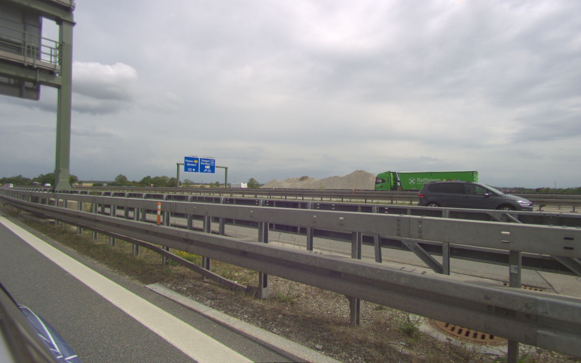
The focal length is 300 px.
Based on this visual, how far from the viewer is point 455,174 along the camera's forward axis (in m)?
38.7

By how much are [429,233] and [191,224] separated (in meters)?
8.16

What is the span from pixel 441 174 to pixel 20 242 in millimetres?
42128

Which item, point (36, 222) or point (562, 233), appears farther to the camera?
point (36, 222)

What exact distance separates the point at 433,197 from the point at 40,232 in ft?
50.1

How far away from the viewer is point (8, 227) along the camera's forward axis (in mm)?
10602

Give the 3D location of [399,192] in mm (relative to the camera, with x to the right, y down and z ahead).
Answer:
(5694, 591, 15160)

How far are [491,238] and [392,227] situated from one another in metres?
2.91

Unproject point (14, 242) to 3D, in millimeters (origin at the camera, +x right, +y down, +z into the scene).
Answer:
(-6792, 1517, 7564)

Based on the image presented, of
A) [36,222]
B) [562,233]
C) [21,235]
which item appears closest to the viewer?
[562,233]

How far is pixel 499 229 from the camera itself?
2.14 m

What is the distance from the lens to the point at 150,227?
33.5 ft

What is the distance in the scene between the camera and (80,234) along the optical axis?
9.16m

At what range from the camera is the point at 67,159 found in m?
13.5

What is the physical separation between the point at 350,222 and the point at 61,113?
13.2m

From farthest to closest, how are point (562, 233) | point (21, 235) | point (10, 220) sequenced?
1. point (10, 220)
2. point (21, 235)
3. point (562, 233)

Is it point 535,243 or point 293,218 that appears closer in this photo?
point 535,243

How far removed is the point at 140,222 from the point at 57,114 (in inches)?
272

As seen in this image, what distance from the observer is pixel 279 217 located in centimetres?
1354

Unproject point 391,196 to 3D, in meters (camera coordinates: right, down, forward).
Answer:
(5.37, 0.79, 15.39)

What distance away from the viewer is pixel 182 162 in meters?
78.3

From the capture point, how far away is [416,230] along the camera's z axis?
9474 millimetres
